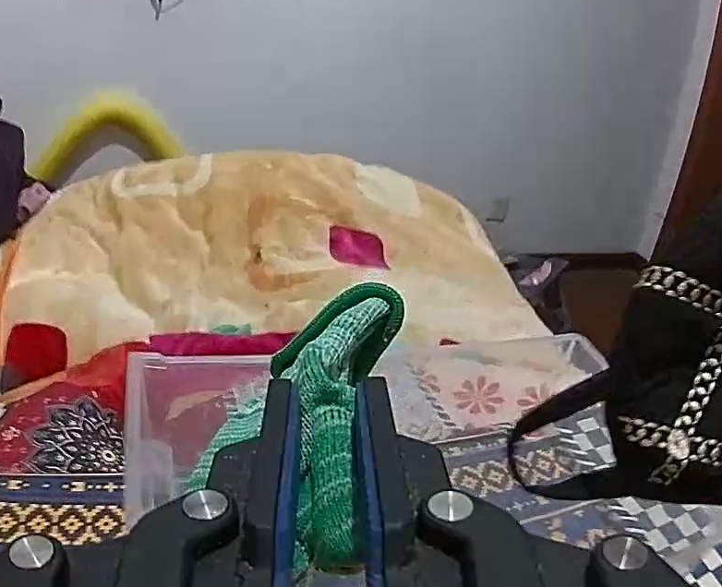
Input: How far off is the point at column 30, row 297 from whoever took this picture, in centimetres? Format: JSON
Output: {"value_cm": 57.4}
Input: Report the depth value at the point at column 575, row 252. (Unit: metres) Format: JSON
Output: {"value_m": 2.248}
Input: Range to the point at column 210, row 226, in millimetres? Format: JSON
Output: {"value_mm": 748}
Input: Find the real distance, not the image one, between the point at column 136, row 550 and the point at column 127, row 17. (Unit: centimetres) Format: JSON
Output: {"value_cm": 149.6}
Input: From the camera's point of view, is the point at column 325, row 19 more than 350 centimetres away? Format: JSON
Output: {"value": false}
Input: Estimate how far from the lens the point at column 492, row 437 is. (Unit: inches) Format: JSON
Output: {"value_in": 13.5}
